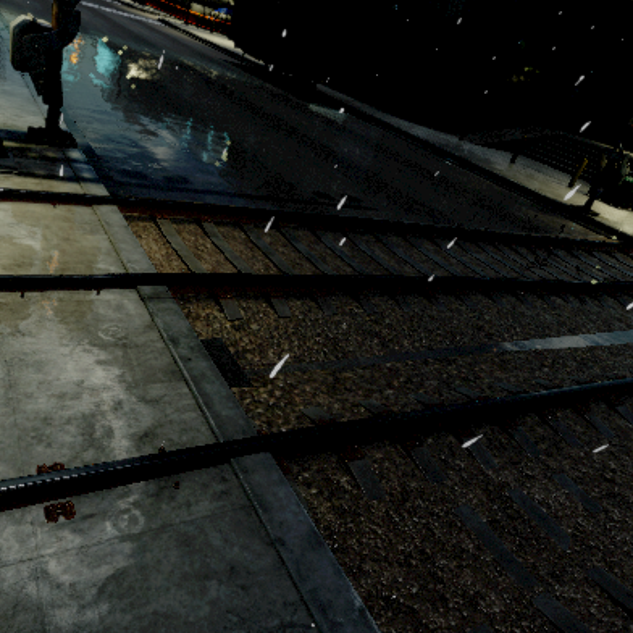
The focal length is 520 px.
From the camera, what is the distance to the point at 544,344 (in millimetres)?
7767

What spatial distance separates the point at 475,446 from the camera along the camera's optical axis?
15.5ft

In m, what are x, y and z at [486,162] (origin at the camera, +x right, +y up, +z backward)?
(6.86, 6.30, -22.11)

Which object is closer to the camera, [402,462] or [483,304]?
[402,462]

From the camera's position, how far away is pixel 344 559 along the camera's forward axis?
3256 mm

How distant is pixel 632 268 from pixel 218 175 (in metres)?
10.2

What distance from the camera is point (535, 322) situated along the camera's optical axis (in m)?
8.29

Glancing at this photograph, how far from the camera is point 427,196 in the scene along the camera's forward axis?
1427cm

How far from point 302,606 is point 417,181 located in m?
14.3

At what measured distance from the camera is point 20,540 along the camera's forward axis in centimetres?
254

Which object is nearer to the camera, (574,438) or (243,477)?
(243,477)

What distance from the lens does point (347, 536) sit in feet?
11.2

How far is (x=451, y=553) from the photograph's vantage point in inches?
142

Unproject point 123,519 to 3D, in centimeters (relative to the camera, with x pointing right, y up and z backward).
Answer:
(-111, -116, -284)

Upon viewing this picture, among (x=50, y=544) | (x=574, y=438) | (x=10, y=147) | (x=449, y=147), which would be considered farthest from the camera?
(x=449, y=147)

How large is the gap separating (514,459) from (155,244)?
467 cm

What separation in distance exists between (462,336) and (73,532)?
18.1 feet

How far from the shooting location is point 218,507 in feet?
10.3

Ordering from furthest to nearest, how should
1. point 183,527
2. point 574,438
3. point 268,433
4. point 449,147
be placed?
point 449,147 → point 574,438 → point 268,433 → point 183,527

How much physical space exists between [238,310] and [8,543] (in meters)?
3.33

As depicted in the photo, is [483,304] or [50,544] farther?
[483,304]

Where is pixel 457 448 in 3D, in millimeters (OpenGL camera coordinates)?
(1221, -1162, -4671)

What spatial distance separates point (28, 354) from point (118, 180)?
535cm
